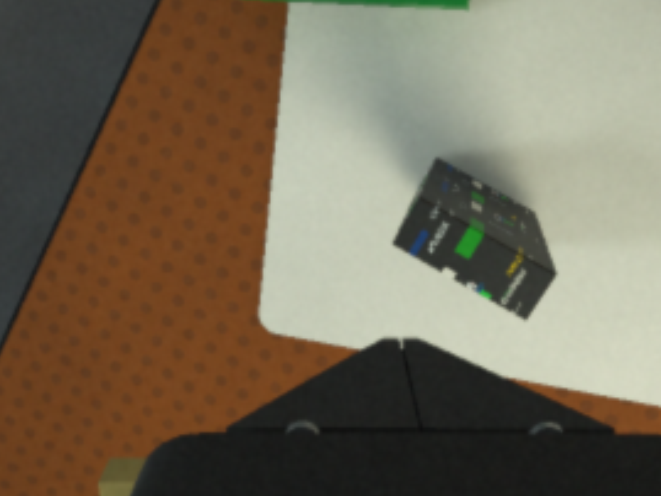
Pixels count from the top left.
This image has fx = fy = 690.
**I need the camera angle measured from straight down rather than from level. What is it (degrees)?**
20

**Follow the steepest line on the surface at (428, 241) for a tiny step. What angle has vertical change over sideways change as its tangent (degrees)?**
0

